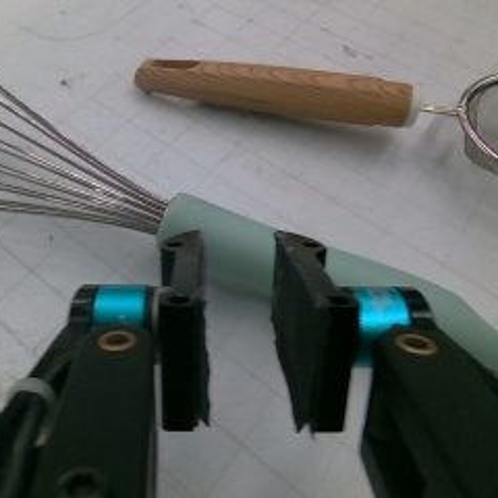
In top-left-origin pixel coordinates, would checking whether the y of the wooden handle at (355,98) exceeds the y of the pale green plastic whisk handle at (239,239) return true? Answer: no
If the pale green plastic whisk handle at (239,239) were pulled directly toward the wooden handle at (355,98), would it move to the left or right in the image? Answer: right
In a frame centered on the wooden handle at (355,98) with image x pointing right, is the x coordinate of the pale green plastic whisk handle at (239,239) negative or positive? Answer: negative
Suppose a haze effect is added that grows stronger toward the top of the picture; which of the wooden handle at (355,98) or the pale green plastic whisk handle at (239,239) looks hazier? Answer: the wooden handle
